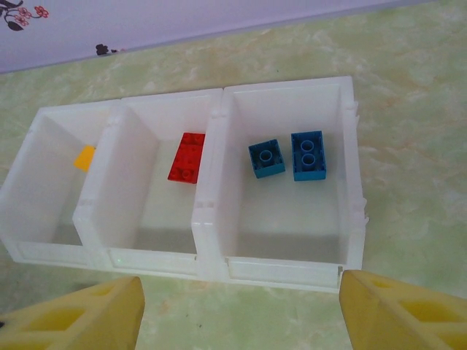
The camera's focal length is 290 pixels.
Determine whether the containers at (x=216, y=138) lies to the right or left of the gripper in image coordinates.

left

To open up space between the gripper and the red brick at (x=187, y=157), which way should the gripper move sideways?

right

gripper goes 20 inches forward, fingertips past the red brick at (x=187, y=157)?

yes

